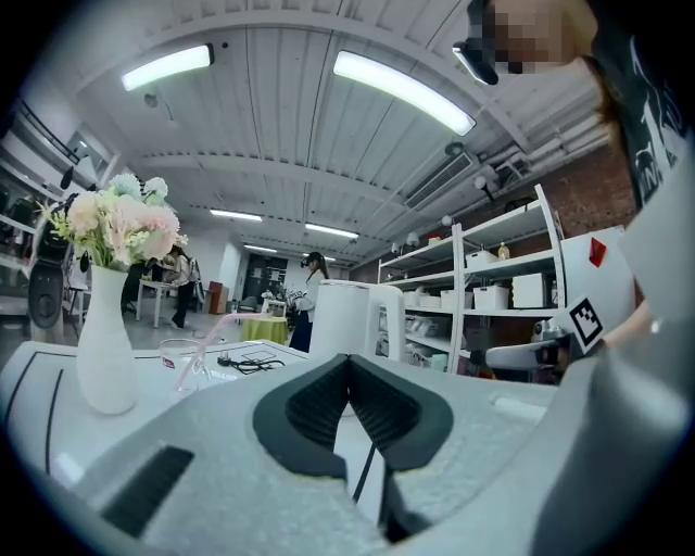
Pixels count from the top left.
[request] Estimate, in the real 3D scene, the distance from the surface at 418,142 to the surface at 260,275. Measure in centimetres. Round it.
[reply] 503 centimetres.
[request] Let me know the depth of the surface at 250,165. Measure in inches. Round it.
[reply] 81 inches.
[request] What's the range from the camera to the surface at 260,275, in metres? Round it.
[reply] 4.72 metres.
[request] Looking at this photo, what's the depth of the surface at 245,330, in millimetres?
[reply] 1699 millimetres.
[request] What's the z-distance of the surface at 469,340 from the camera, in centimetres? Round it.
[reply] 138 centimetres.
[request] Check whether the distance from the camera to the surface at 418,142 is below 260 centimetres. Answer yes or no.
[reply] Yes.
